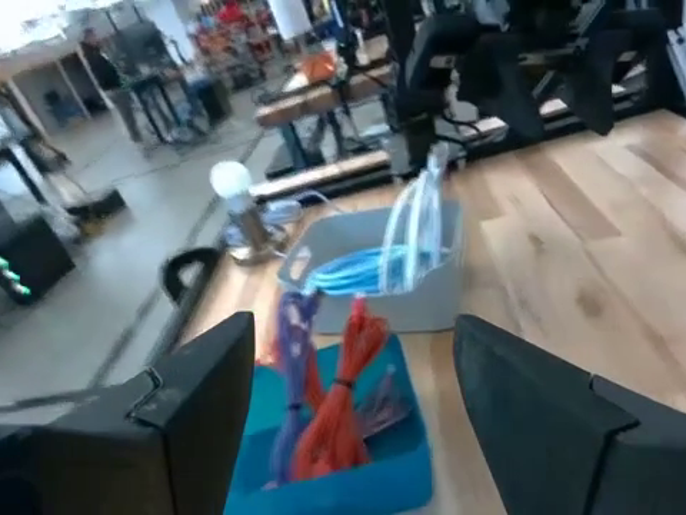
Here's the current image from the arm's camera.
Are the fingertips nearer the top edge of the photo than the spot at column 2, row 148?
no
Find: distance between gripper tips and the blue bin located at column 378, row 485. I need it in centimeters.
23.4
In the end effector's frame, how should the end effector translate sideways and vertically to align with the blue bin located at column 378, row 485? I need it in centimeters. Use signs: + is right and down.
(2.7, 18.7)
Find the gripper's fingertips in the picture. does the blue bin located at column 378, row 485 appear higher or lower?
lower
